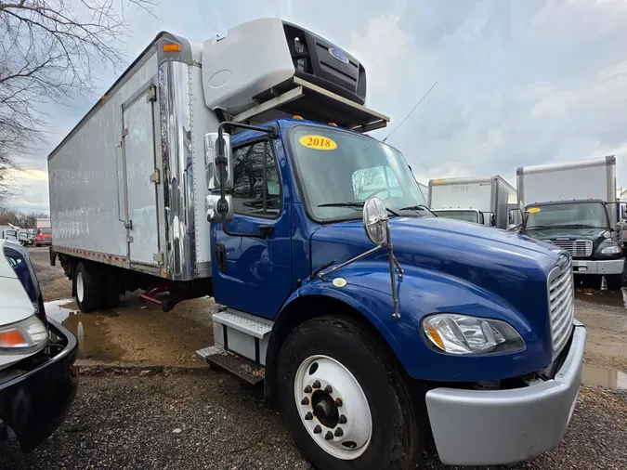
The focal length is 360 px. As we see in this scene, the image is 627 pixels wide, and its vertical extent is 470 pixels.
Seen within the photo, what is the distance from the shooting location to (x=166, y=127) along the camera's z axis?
353cm

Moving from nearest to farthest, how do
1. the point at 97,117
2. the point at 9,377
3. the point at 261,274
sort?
the point at 9,377 < the point at 261,274 < the point at 97,117

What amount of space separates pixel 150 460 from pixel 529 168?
39.5ft

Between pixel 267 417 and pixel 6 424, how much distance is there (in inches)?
69.9

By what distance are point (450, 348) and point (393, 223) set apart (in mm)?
1017

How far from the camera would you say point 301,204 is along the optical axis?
2617mm

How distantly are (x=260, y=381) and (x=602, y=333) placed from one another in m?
5.25

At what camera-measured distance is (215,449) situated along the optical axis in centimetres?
259

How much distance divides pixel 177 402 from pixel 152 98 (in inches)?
119

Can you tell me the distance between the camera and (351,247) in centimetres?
235

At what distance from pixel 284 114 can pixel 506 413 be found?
2.94 m

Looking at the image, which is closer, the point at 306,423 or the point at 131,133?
the point at 306,423

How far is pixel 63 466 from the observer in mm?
2406

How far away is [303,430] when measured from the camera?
2.32m

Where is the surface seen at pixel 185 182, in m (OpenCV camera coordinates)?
(-1.24, -0.51, 3.51)

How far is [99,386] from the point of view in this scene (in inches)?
143

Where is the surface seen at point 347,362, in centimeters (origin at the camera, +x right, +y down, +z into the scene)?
(20, 73, 206)

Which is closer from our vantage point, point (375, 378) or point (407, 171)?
point (375, 378)

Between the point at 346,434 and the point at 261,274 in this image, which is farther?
the point at 261,274

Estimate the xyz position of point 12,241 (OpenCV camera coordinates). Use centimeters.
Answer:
(-216, 5, 260)

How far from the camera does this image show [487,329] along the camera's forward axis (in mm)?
1751

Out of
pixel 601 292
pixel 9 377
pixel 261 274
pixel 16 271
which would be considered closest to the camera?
pixel 9 377

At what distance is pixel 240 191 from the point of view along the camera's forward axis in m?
3.14
